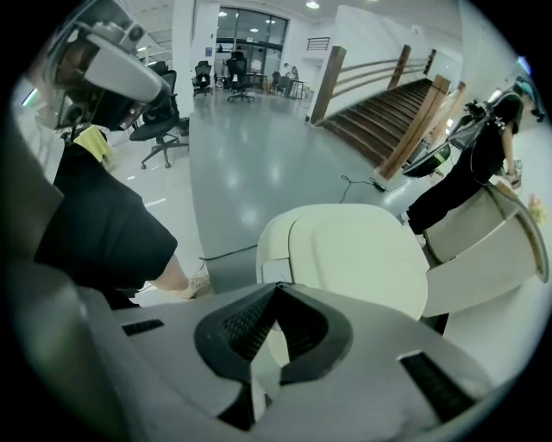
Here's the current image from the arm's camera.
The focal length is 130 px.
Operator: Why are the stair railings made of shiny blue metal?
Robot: They aren't; they're brown wood.
Operator: Compare the depth of point (210, 133) and the point at (363, 251); which is closer to the camera?
Robot: The point at (363, 251)
Operator: Report the depth value at point (279, 238).
Robot: 0.15 m
Operator: What's the spatial distance between point (210, 133) and point (291, 97)?
Robot: 4.43 m
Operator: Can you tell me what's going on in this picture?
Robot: A gripper with dark jaws is in the foreground of a bright indoor space with a shiny floor, office chairs, a staircase with wooden railings and several people.
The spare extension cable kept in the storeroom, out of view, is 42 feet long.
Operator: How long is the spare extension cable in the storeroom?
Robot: The spare extension cable is 42 feet long.
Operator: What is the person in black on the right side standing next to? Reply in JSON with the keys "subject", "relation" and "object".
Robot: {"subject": "person in black", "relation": "next to", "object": "pale curved chair-like object"}
Operator: How far is point (279, 238) located from the point at (363, 251)?
Robot: 0.11 m
